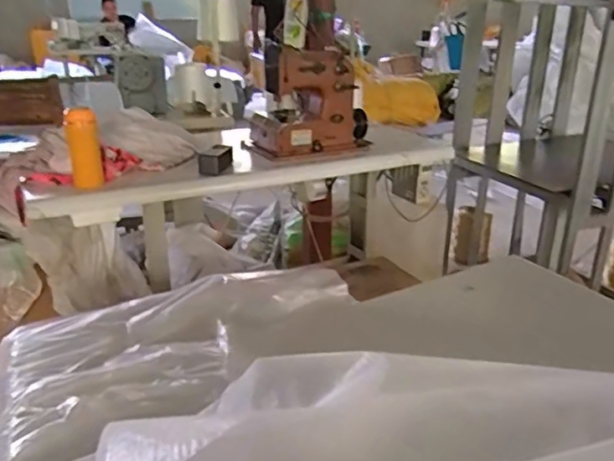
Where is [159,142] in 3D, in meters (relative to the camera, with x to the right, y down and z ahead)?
(-0.379, -0.227, 1.457)

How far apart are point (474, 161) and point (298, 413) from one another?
160.9 cm

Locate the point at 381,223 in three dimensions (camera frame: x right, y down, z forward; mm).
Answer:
(239, -23, 1820)

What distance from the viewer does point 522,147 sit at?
2033 mm

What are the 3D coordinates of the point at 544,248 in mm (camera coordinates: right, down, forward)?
(802, 61, 1913)

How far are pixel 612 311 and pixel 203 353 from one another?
78.0cm

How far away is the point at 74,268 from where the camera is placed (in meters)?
1.713

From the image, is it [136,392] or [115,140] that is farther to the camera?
[115,140]

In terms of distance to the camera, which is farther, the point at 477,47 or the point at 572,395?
the point at 477,47

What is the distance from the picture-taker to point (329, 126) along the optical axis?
1477mm

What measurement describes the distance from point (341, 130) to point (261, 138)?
0.211m

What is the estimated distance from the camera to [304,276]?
1.341 meters

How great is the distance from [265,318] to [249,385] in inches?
24.28

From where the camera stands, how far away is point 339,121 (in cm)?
149.1

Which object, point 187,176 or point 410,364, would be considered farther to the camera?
point 187,176

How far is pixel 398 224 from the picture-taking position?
6.100 ft

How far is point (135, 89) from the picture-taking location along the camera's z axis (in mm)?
1840

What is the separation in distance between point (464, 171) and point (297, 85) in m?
0.832

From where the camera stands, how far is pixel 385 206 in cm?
180.3

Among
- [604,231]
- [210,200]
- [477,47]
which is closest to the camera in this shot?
[604,231]

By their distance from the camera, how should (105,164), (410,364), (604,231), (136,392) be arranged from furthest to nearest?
(604,231), (105,164), (136,392), (410,364)

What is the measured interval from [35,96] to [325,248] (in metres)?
1.255

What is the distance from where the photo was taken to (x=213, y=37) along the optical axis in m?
1.836
